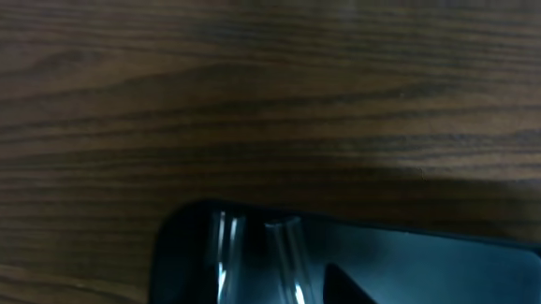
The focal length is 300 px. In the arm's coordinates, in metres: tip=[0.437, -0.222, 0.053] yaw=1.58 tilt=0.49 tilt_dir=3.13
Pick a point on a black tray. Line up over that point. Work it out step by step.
Black tray: pixel (444, 280)
Going straight down, the gripper lands at: (274, 243)
Gap right in the image ~ 0.085 m
Gap up in the image ~ -0.017 m
Image right, in the arm's axes = (cos(yaw), sin(yaw)) = (cos(1.58), sin(1.58)) = (-0.009, 1.000)
Image up, in the arm's axes = (-sin(yaw), cos(yaw)) = (-1.000, -0.009)
Move = gap right * image right + gap up * image up = 0.085 * (-0.009, 1.000) + (-0.017) * (-1.000, -0.009) = (0.016, 0.085) m
Goal = tip + move = (0.437, -0.222) + (0.016, 0.085) = (0.453, -0.137) m
Length of the move = sqrt(0.016**2 + 0.085**2) = 0.086 m
Lined up before moving (within 0.02 m)? 0.086 >= 0.02, so no
